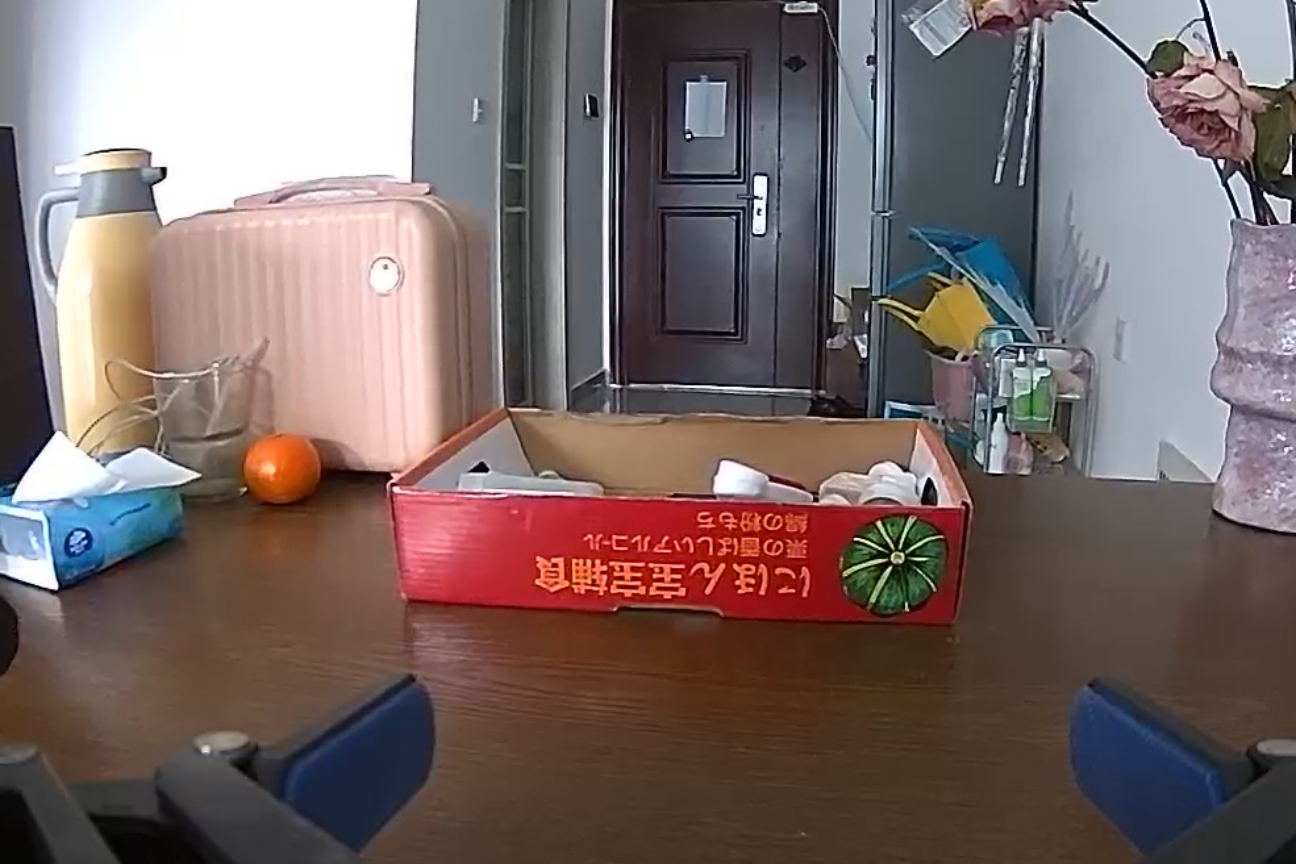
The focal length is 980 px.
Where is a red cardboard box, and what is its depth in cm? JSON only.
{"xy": [654, 539], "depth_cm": 53.1}
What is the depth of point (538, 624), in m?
0.530
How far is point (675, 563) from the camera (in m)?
0.535
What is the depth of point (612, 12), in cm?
476.2
